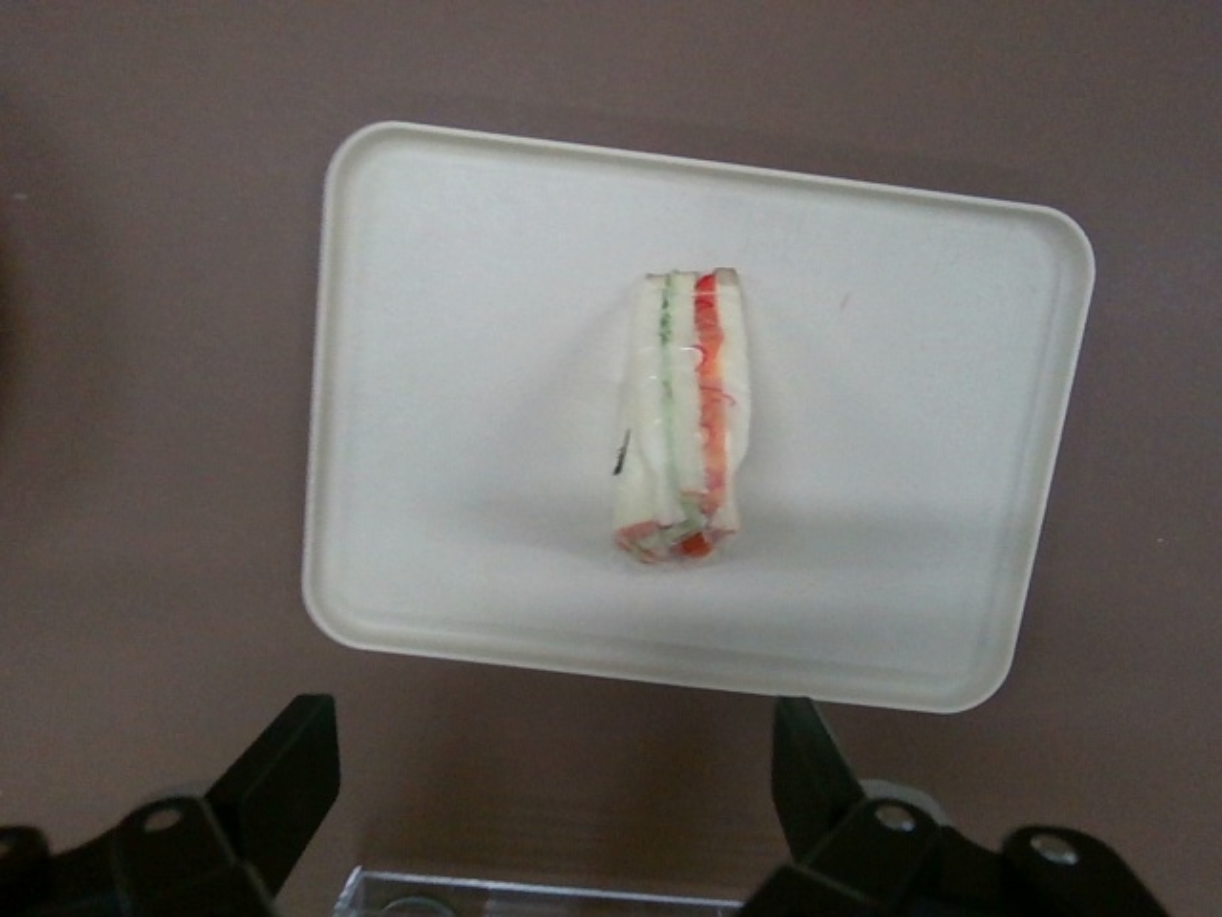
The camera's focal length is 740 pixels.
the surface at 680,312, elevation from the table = 4 cm
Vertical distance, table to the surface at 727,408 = 7 cm
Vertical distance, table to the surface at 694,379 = 7 cm
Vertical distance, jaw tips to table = 23 cm
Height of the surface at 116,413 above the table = 0 cm
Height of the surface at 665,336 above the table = 5 cm
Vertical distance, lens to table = 38 cm
